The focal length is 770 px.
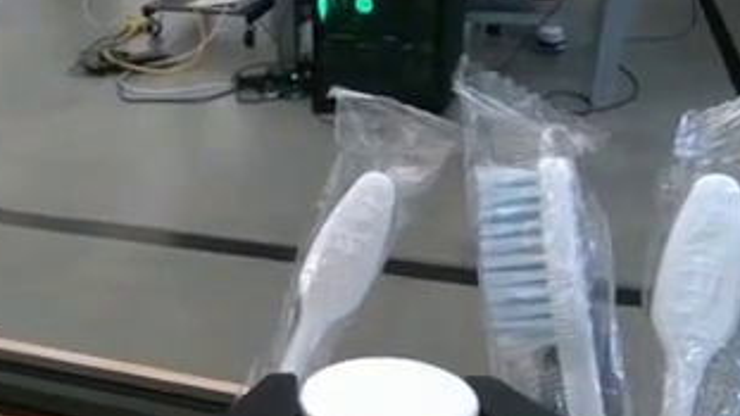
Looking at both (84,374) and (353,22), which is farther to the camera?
(353,22)

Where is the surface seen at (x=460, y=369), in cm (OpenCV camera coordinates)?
(18.8, 34.5, 163.7)

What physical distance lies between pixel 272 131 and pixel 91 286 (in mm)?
994

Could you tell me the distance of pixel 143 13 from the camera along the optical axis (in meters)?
3.569

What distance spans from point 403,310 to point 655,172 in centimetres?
106.6

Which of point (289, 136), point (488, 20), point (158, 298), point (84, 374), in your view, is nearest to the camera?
point (84, 374)

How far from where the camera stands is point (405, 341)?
171.5cm

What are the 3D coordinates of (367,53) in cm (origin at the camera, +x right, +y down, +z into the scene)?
(-1.6, -52.6, 272.8)

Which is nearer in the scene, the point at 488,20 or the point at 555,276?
the point at 555,276

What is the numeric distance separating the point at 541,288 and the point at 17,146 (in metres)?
2.770

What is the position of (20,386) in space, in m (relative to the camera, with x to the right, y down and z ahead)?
(-0.144, 0.073, 0.302)

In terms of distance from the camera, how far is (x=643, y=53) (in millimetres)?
3360

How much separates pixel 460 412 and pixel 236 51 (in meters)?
3.428

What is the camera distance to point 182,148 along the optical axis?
2.584m

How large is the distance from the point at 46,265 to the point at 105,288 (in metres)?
0.220

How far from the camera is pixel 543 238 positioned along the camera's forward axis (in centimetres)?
13.4

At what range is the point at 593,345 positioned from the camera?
0.134 meters

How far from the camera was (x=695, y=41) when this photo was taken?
3.474m

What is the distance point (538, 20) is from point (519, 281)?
125.58 inches

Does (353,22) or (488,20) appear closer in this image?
(353,22)

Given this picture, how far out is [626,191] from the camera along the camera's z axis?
233.6 cm

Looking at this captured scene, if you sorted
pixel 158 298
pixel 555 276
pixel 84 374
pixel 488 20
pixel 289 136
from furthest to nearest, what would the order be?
pixel 488 20, pixel 289 136, pixel 158 298, pixel 84 374, pixel 555 276

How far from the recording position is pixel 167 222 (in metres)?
2.165
